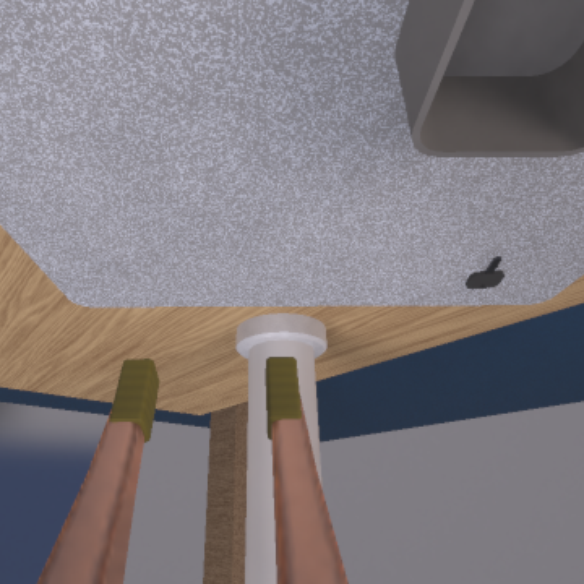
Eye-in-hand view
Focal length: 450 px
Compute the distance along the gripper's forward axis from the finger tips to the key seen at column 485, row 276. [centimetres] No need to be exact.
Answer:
About 18 centimetres along the axis.
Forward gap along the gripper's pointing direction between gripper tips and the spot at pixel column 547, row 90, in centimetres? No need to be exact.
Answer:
12 centimetres.
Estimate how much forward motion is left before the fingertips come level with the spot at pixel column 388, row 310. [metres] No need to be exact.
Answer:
Roughly 0.21 metres.
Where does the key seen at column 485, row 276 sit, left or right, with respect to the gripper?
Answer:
Hmm, right.
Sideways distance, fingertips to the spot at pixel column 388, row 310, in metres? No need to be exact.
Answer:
Probably 0.13 metres to the right.
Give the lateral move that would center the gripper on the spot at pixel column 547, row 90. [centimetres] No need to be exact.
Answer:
13 centimetres to the right, approximately.
